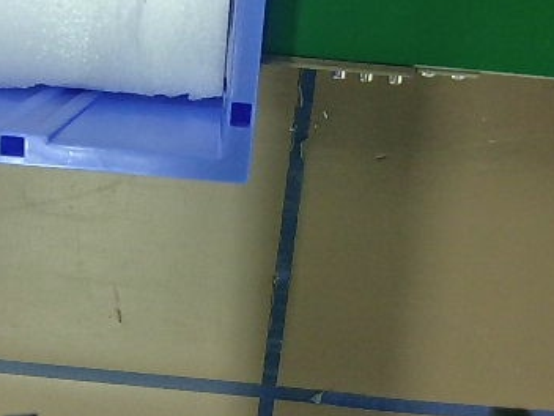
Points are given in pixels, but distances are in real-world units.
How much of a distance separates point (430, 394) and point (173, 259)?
0.192 meters

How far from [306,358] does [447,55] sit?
22.2 centimetres

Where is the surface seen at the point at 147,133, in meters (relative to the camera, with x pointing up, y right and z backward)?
(0.035, -0.060, -0.335)

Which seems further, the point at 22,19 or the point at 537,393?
the point at 537,393

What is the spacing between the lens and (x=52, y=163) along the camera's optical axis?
298 millimetres

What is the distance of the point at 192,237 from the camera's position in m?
0.459

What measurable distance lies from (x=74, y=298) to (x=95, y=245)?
0.129 feet

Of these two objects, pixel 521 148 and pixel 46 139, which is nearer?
pixel 46 139

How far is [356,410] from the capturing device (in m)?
0.502

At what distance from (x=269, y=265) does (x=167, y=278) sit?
6.6cm

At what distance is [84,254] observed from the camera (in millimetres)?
458

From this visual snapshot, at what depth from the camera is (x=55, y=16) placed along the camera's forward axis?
383 millimetres

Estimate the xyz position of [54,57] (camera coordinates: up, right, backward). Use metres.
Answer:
(0.083, -0.123, -0.389)

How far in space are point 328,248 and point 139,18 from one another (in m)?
0.185

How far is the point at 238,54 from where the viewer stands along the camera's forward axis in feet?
0.968

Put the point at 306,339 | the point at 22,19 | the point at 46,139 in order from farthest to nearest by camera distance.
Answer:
the point at 306,339 → the point at 22,19 → the point at 46,139

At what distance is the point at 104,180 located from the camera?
0.445 metres

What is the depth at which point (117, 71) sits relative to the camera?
0.395 metres

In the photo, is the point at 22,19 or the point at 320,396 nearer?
the point at 22,19

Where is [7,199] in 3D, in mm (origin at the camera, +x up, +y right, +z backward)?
(5, -169, -444)

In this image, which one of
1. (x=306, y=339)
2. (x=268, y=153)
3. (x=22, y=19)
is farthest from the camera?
(x=306, y=339)

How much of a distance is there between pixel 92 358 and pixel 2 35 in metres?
0.218

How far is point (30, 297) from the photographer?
46.4 centimetres
